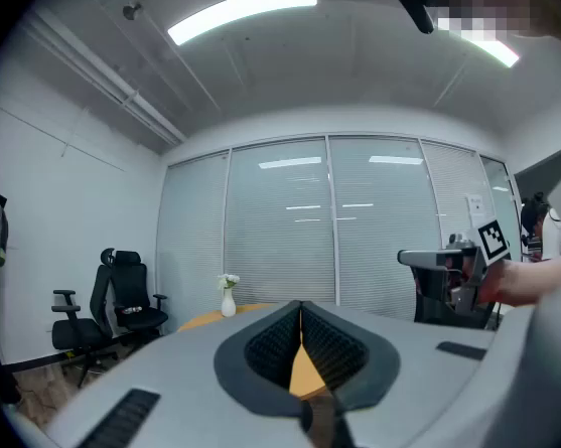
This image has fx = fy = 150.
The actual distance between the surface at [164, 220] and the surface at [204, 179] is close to 0.8 m.
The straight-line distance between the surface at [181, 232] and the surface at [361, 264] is 2.0 m.
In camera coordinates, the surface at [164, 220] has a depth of 1.8 m.
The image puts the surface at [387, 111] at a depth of 1.4 m.
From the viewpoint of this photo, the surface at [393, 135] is 1.3 m away.
